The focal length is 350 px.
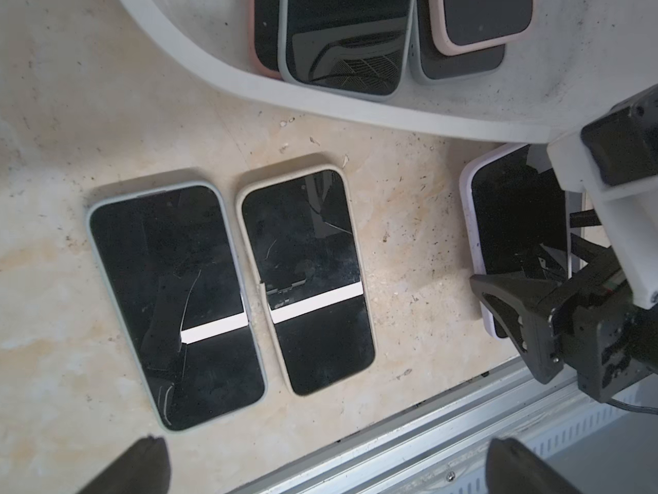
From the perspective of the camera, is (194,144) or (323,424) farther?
(323,424)

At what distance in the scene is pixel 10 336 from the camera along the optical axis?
18.3 centimetres

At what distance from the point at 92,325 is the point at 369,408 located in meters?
0.213

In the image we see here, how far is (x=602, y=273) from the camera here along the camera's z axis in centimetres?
19.7

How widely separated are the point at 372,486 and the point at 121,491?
0.955 feet

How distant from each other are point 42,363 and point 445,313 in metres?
0.283

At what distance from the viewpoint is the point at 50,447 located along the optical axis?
0.203 meters

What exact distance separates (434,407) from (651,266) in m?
0.202

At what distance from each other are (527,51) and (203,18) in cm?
23.1

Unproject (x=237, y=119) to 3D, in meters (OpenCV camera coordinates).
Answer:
(-0.055, -0.070, 0.203)

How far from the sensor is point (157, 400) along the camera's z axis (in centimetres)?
21.5

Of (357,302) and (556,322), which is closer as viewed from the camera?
(556,322)

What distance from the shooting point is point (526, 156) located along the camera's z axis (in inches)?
9.93

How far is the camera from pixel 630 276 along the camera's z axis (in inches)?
6.89

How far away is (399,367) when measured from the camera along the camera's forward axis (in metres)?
0.291

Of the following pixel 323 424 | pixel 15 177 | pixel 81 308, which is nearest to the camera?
pixel 15 177

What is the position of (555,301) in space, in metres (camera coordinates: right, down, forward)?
(0.124, 0.028, 0.196)

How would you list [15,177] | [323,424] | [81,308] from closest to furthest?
[15,177] → [81,308] → [323,424]

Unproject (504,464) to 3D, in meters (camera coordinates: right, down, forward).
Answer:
(0.042, 0.049, 0.085)

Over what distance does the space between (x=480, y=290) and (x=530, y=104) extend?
0.465 ft

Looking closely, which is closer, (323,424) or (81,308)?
(81,308)

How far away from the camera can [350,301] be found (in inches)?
9.79

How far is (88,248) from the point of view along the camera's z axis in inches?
7.42
